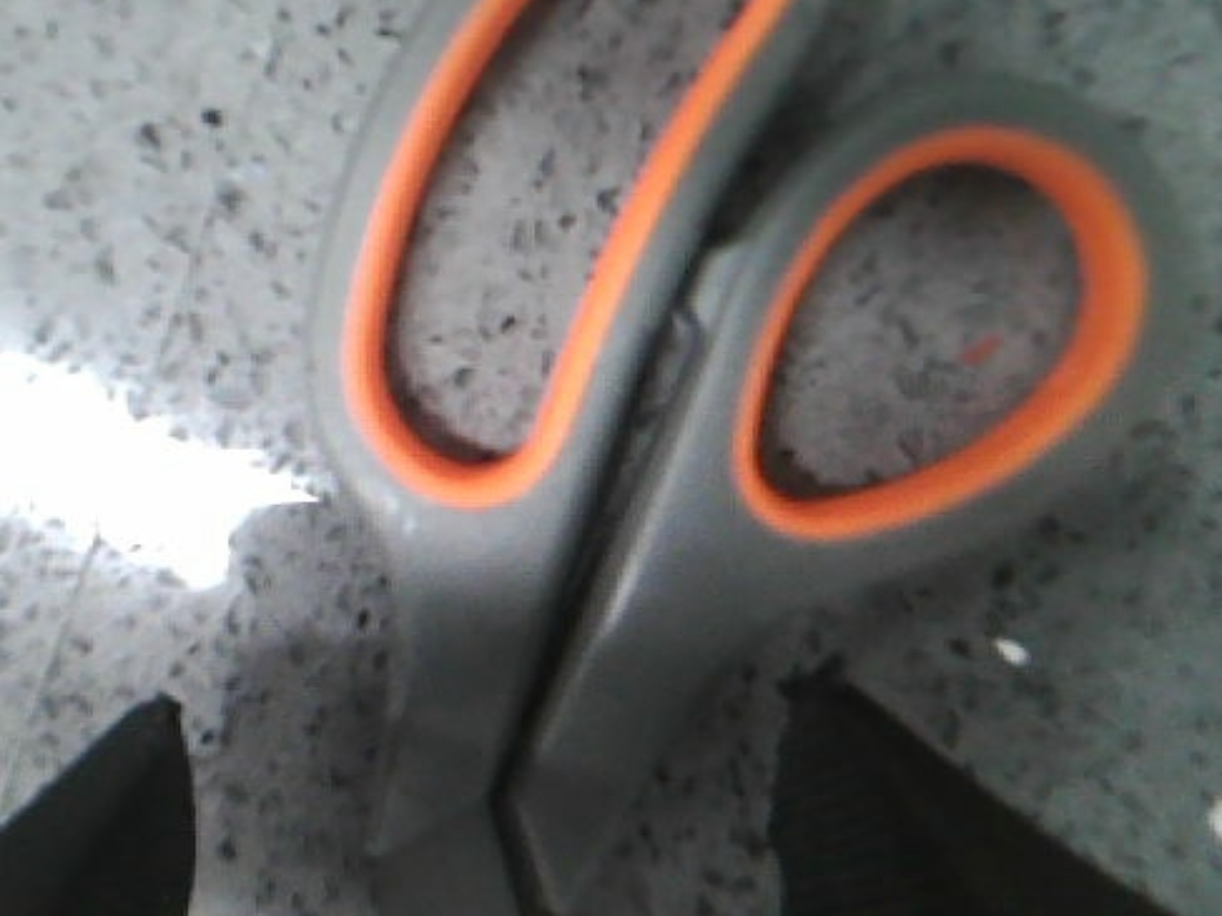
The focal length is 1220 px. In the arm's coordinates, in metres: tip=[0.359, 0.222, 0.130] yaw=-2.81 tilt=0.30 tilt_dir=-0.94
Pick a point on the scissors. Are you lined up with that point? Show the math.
Scissors: pixel (558, 500)
Where the gripper would land: (503, 758)
Gap right in the picture: about 0.006 m
Gap up in the picture: about 0.027 m
Picture right, in the arm's axes = (cos(yaw), sin(yaw)) = (cos(-2.81), sin(-2.81)) = (-0.946, -0.326)
Picture up, in the arm's axes = (-sin(yaw), cos(yaw)) = (0.326, -0.946)
Move = gap right * picture right + gap up * picture up = 0.006 * (-0.946, -0.326) + 0.027 * (0.326, -0.946) = (0.003, -0.027) m
Target = tip + move = (0.359, 0.222) + (0.003, -0.027) = (0.362, 0.195) m
Distance to move = sqrt(0.003^2 + (-0.027)^2) = 0.027 m
Lined up (within 0.02 m)? 0.027 >= 0.02, so no
